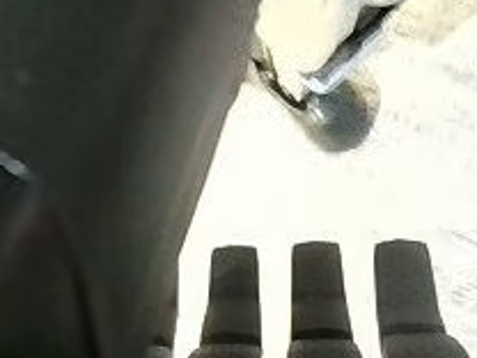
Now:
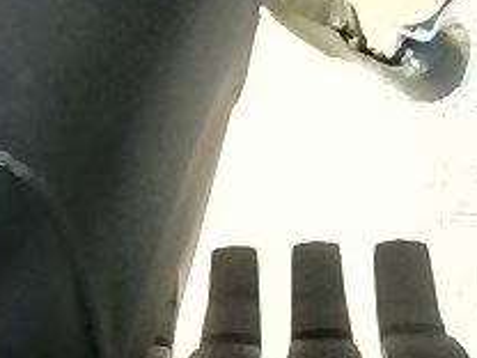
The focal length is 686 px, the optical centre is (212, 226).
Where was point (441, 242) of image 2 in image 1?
hidden
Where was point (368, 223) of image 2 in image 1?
hidden
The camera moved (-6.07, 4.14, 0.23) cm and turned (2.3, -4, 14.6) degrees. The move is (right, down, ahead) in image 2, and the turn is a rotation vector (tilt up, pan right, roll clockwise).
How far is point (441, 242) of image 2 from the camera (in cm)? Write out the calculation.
Same point in image 1: hidden, so can't triangulate
Depth ≈ 59.2 cm
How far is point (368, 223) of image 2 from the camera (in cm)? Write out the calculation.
Same point in image 1: hidden, so can't triangulate
Depth ≈ 61.1 cm
